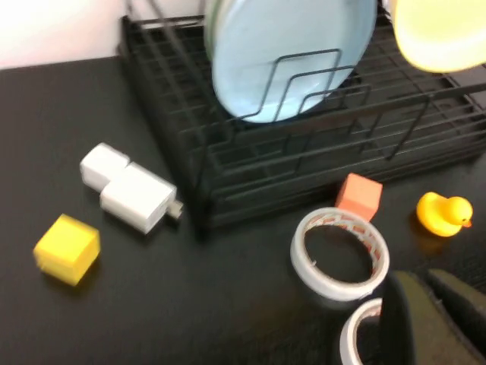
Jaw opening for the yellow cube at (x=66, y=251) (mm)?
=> The yellow cube at (x=66, y=251): about 47 mm.
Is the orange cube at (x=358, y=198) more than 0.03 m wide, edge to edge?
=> Yes
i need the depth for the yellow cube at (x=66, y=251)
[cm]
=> That's 38.5 cm.
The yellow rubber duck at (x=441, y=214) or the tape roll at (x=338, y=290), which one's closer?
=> The tape roll is nearer.
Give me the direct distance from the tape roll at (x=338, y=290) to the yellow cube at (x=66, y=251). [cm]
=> Straight line: 24.3 cm.
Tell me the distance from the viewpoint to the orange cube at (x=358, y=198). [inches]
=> About 18.8 in from the camera.
